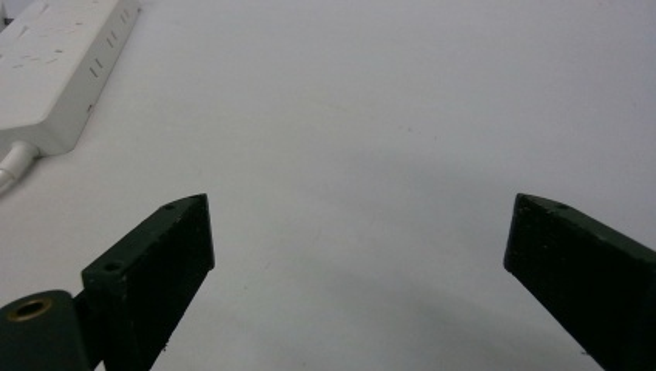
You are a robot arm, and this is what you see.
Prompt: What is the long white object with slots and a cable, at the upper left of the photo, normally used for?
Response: Supplying power to several devices

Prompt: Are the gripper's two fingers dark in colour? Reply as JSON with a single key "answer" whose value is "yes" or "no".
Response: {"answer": "yes"}

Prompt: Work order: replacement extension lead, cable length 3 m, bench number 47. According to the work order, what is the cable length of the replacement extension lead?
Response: 3 m

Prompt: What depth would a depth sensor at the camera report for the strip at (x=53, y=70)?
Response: 22.2 cm

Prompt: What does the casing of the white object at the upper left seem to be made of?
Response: It seems to be made of hard plastic.

